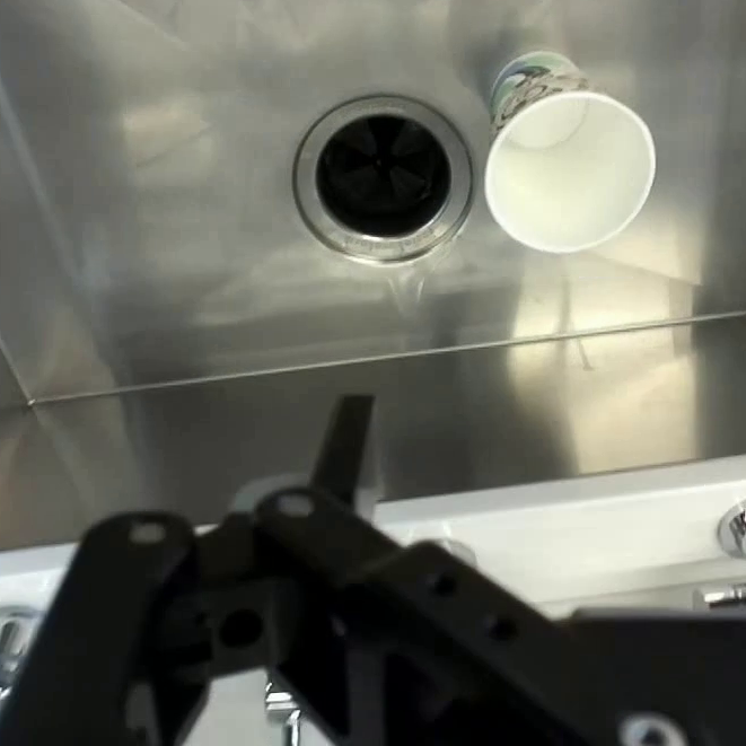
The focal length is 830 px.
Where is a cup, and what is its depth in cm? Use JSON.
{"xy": [572, 151], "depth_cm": 42.3}
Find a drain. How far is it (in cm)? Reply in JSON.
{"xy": [382, 163], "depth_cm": 56.3}
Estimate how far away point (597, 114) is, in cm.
40.7
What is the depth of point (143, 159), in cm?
51.6
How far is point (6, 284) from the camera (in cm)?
55.7
